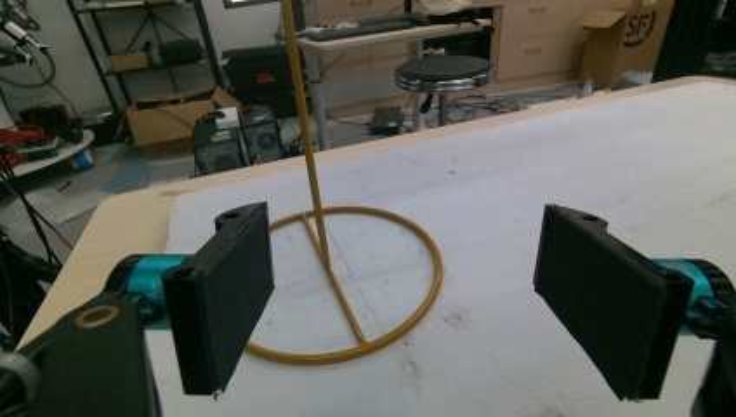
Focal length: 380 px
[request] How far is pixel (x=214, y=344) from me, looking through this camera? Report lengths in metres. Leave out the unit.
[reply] 0.071
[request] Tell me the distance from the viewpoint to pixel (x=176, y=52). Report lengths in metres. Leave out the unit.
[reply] 2.596
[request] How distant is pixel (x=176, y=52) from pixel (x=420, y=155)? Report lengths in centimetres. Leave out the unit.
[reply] 276.2
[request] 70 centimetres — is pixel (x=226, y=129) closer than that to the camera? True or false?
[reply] False.
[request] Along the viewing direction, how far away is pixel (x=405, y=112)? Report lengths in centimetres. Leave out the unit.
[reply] 265.7
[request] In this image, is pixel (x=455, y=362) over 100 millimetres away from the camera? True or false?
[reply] True.
